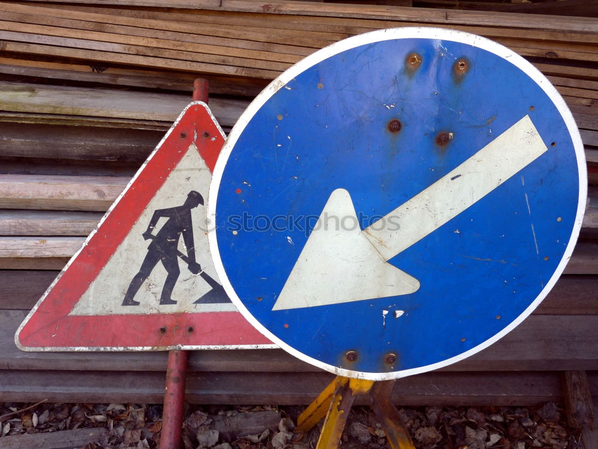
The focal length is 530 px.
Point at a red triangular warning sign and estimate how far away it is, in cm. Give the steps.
Position in the image: (148, 263)
Endpoints: (99, 348), (221, 130)
Span in pixels = sqrt((221 - 99)^2 + (348 - 130)^2) = 250 px
Real span: about 65.0 cm
Depth = focal length * real span / span in pixels = 530 * 65.0 / 250 = 137.8 cm
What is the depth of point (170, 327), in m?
1.432
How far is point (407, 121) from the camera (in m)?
0.999
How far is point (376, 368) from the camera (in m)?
1.131
